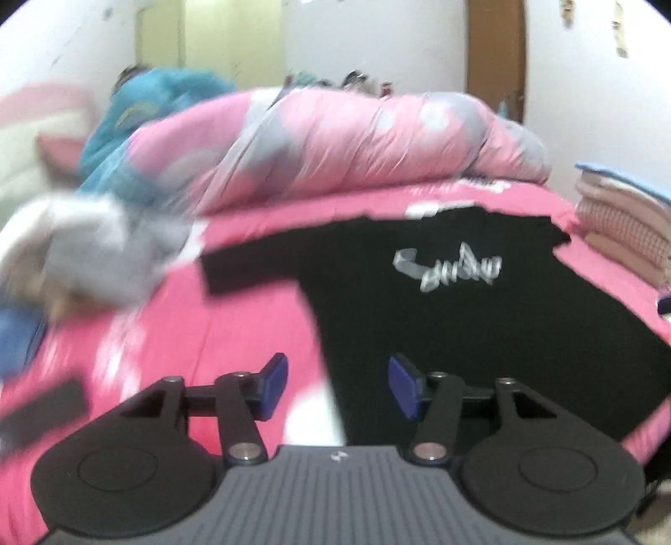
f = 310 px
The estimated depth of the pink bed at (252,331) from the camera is 13.2 inches.
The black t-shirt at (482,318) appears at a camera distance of 13.6 inches.
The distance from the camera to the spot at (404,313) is 14.1 inches.
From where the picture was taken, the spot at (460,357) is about 11.6 inches away.
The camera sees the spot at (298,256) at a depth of 18.7 inches.
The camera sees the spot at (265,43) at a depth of 62.4 inches.
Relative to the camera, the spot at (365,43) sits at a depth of 76.5 inches.
